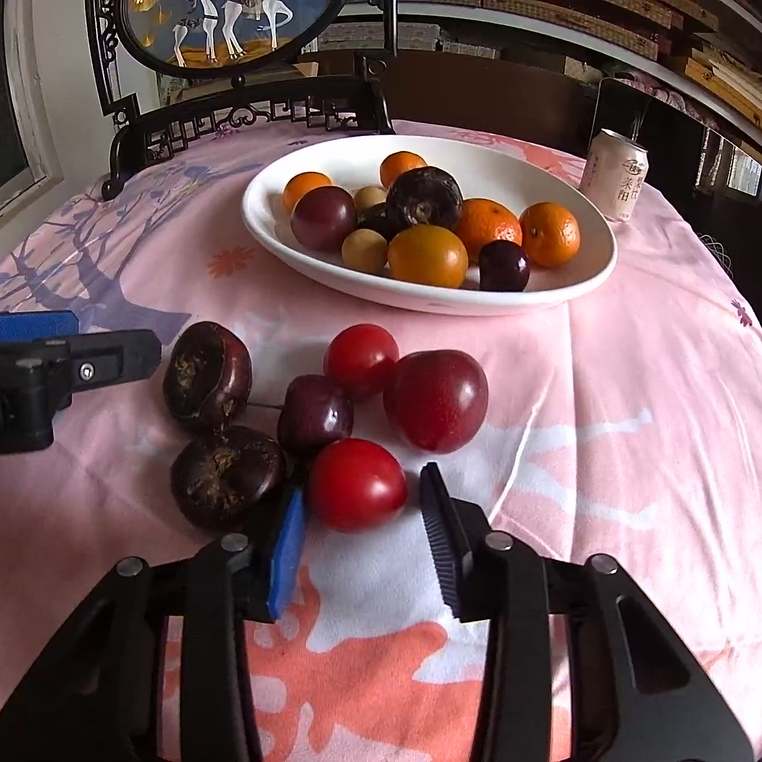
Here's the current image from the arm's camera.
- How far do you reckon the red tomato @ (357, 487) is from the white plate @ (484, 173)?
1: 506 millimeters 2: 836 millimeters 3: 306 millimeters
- 3: 306 millimeters
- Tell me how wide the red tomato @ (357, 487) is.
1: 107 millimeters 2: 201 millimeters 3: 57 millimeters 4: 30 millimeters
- 4: 30 millimeters
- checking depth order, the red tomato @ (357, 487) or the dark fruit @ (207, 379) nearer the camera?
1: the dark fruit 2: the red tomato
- 2: the red tomato
